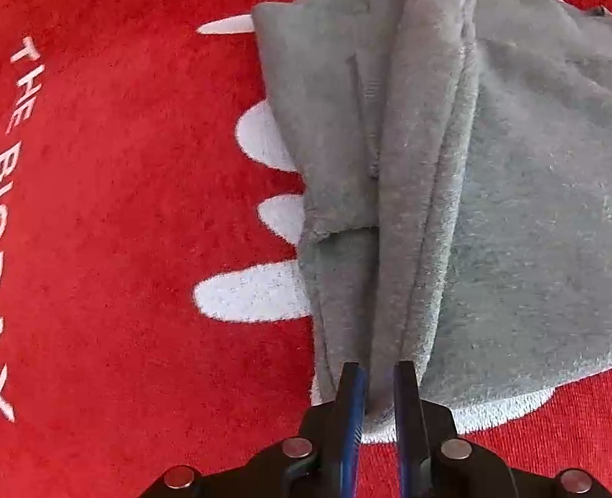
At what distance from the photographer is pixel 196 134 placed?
0.203 metres

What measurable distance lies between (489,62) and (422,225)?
0.114 m

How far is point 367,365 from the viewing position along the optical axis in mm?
149

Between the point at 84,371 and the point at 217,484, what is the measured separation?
139 mm

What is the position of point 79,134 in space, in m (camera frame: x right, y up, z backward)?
(-0.155, 0.076, -0.215)

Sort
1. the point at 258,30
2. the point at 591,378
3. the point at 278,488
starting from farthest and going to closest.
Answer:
the point at 258,30, the point at 591,378, the point at 278,488

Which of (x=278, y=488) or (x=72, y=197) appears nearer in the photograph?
(x=278, y=488)

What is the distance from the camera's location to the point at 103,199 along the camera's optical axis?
0.649 feet

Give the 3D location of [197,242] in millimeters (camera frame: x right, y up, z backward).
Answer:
(-54, 3, -184)

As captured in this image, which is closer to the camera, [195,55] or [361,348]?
[361,348]

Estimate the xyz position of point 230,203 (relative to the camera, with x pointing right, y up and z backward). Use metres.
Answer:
(-0.038, 0.023, -0.188)

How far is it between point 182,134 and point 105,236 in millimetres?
70

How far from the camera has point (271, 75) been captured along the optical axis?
0.194 m

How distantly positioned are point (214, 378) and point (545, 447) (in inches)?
6.44

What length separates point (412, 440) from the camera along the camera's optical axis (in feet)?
0.254

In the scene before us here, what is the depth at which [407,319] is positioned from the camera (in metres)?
0.141

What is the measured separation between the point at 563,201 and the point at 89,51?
1.103 feet

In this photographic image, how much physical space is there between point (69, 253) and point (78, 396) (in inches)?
3.06

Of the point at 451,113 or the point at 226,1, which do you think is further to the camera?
the point at 226,1

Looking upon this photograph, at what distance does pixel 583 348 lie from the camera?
0.134m

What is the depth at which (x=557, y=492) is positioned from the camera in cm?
5.2

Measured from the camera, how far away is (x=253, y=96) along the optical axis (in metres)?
0.208

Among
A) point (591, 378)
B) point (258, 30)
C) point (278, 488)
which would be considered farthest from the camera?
point (258, 30)
